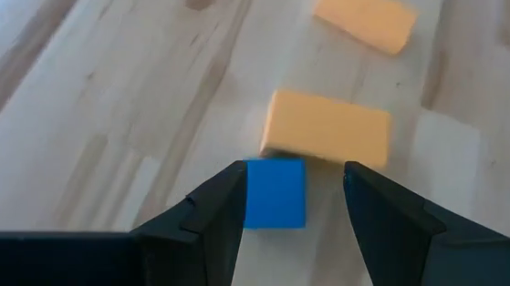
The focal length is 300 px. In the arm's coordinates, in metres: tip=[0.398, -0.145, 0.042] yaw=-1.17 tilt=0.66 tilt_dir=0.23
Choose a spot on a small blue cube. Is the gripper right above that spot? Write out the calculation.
Small blue cube: at (274, 192)
Going straight down, the gripper lands at: (289, 183)
Error right in the picture ≈ -0.006 m
Error up in the picture ≈ -0.004 m
Picture right, in the arm's axes = (cos(yaw), sin(yaw)) = (cos(-1.17), sin(-1.17)) = (0.390, -0.921)
Picture up, in the arm's axes = (-sin(yaw), cos(yaw)) = (0.921, 0.390)
Move = error right × picture right + error up × picture up = -0.006 × (0.390, -0.921) + (-0.004) × (0.921, 0.390) = (-0.006, 0.004) m
Target = tip + move = (0.398, -0.145) + (-0.006, 0.004) = (0.392, -0.141) m
Distance to move = √((-0.006)² + 0.004²) = 0.007 m
Lined up (within 0.02 m)? 0.007 < 0.02, so yes
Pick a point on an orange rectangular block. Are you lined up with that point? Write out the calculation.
Orange rectangular block: at (327, 128)
Going straight down, the gripper lands at: (289, 183)
Error right in the picture ≈ 0.019 m
Error up in the picture ≈ 0.026 m
Picture right, in the arm's axes = (cos(yaw), sin(yaw)) = (cos(-1.17), sin(-1.17)) = (0.390, -0.921)
Picture up, in the arm's axes = (-sin(yaw), cos(yaw)) = (0.921, 0.390)
Move = error right × picture right + error up × picture up = 0.019 × (0.390, -0.921) + 0.026 × (0.921, 0.390) = (0.031, -0.007) m
Target = tip + move = (0.398, -0.145) + (0.031, -0.007) = (0.429, -0.152) m
Distance to move = √(0.031² + (-0.007)²) = 0.032 m
Lined up (within 0.02 m)? 0.032 ≥ 0.02, so no
